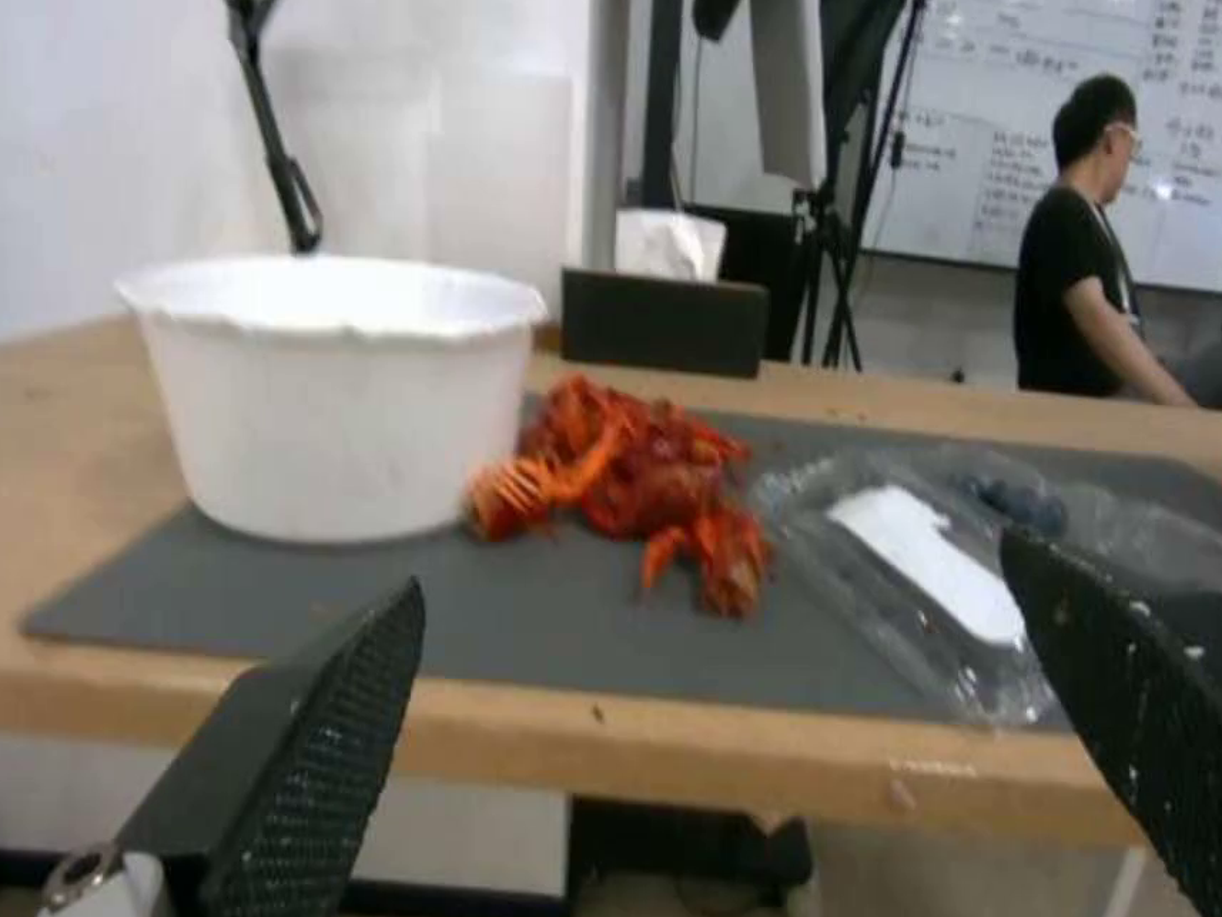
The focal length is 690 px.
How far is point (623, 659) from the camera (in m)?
0.306
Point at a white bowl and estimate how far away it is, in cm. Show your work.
Pixel: (335, 395)
Endpoints: (161, 399), (521, 399)
Span in pixels = 521 - 161 = 360 px
Real span ≈ 18.3 cm
Depth = focal length * real span / span in pixels = 690 * 18.3 / 360 = 35.1 cm
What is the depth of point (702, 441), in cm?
50.8
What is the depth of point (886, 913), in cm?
123.6
